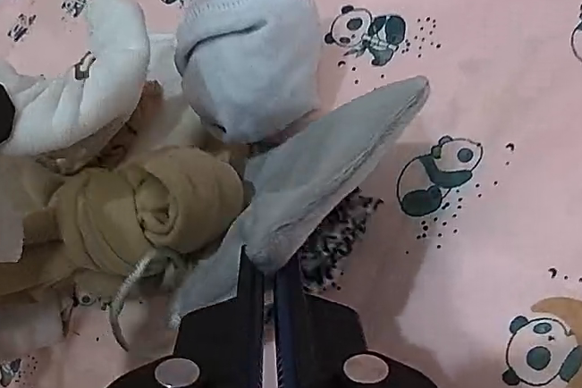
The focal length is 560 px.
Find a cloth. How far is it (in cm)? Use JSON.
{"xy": [248, 40], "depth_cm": 18.3}
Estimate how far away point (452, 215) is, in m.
0.167
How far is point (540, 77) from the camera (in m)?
0.173
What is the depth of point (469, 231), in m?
0.162
